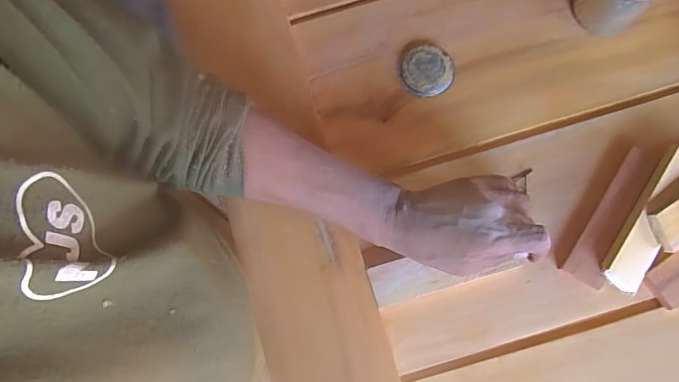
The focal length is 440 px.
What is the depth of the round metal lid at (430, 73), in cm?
49.6
